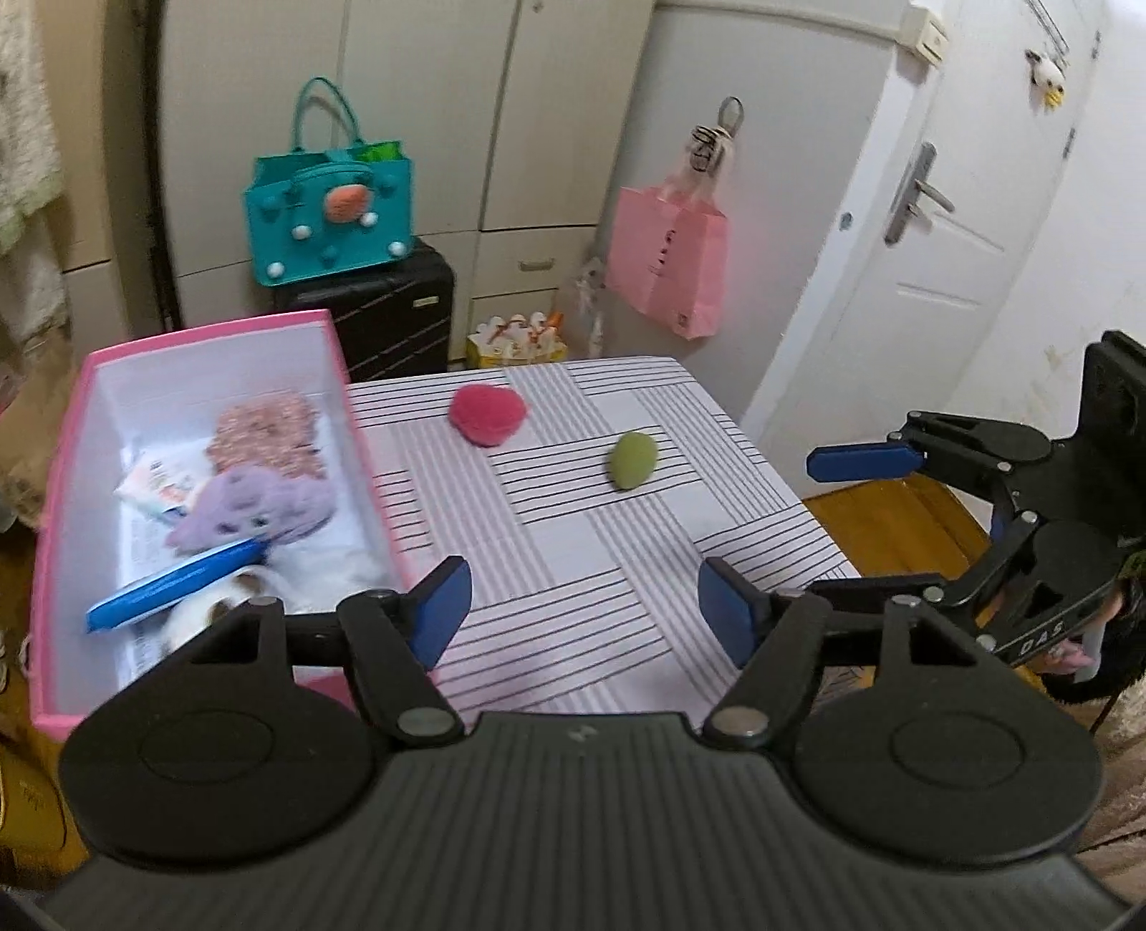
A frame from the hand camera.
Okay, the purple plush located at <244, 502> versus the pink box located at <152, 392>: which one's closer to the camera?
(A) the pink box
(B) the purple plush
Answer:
B
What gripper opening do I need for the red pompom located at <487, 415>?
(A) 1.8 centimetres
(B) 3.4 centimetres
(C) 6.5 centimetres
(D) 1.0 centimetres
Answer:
C
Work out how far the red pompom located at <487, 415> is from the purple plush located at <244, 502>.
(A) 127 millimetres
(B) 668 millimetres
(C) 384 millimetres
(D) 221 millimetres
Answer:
D
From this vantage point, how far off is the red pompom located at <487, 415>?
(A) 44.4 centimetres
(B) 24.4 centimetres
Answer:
A
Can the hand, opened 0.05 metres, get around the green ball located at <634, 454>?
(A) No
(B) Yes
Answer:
B
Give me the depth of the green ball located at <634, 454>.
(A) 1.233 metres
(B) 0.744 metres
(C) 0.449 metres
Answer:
C
